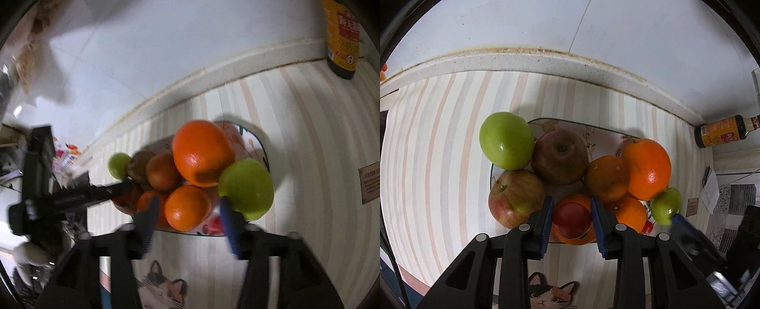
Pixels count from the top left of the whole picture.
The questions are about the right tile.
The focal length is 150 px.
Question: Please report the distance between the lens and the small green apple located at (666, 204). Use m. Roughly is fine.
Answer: Roughly 0.17 m.

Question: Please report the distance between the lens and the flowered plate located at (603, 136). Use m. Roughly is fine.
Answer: Roughly 0.20 m.

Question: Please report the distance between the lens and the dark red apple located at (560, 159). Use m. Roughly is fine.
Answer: Roughly 0.14 m.

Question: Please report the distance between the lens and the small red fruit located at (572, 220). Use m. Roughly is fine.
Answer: Roughly 0.10 m.

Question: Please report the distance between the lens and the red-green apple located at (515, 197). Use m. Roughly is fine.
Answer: Roughly 0.12 m.

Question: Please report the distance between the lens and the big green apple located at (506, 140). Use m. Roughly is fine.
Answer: Roughly 0.11 m.

